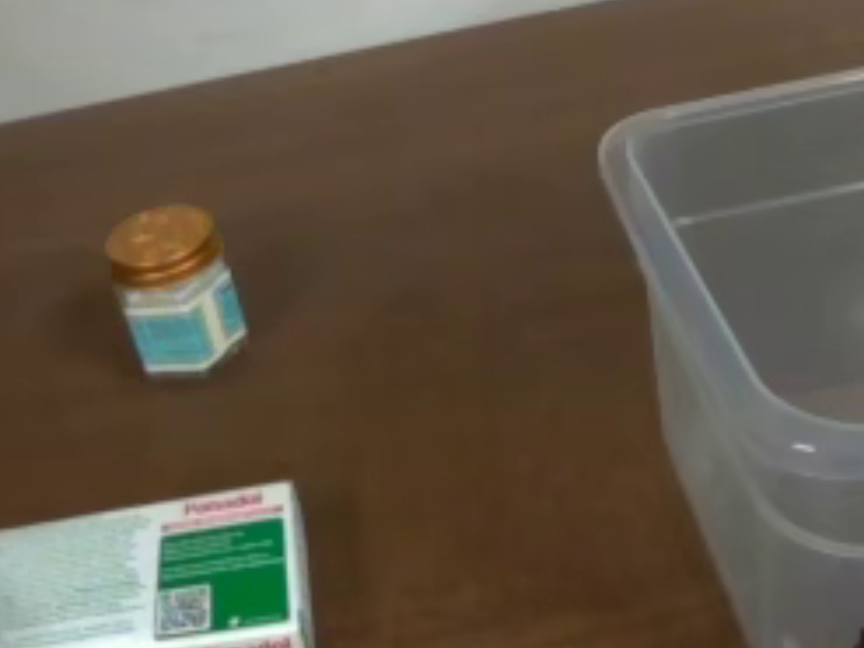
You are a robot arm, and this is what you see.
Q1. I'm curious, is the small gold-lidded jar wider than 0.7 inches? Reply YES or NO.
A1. YES

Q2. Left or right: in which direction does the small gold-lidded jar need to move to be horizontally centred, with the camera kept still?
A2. right

